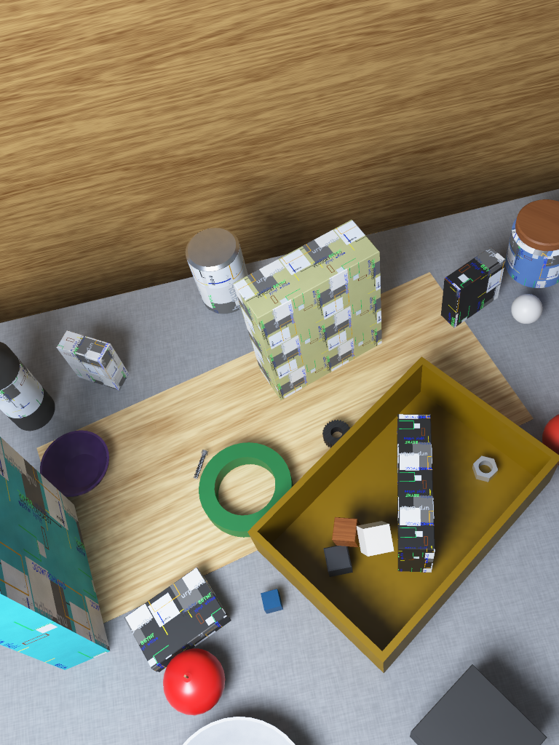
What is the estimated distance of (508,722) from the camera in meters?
0.726

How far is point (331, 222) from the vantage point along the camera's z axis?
1.423 m

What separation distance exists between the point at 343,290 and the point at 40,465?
44.8 centimetres

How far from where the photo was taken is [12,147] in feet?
3.730

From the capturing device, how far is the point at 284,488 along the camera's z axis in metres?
0.923

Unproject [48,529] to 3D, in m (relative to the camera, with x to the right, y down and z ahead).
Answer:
(-0.253, 0.172, 0.828)

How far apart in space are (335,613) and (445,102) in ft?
2.759

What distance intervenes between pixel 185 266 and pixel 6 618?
879mm

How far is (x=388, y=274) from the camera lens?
1089 millimetres

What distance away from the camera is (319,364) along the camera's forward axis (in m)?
0.988

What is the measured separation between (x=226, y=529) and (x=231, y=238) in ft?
1.259

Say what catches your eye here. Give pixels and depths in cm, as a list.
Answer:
- cube (375, 538): 82.4 cm

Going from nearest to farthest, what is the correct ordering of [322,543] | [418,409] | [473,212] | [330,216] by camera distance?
[322,543], [418,409], [473,212], [330,216]

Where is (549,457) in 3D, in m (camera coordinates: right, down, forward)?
(0.303, 0.096, 0.850)

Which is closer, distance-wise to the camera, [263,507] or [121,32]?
[263,507]

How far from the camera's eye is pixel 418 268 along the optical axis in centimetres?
108.7

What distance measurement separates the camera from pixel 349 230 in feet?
2.887

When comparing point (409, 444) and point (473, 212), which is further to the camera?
point (473, 212)
